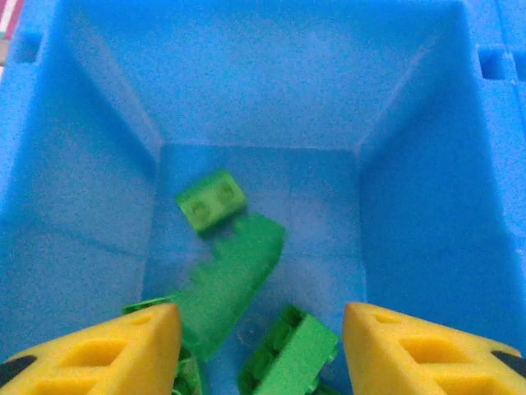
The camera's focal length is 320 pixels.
Looking at the green lego at pixel (216, 197), how wide is it, in inches? Format: JSON
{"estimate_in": 1.3}

Distance of the green lego at pixel (216, 197) from the lens, in inches? Format: JSON
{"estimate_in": 6.9}

